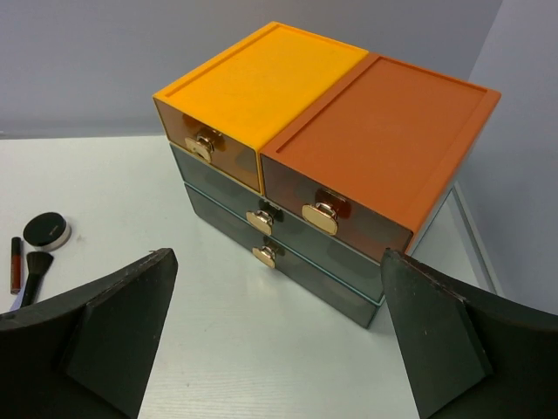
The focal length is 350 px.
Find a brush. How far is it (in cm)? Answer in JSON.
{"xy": [39, 261], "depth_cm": 52.1}
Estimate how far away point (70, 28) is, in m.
0.580
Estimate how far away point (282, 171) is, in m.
0.334
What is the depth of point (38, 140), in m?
0.717
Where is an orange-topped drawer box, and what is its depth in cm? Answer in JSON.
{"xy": [364, 165], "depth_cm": 31.9}
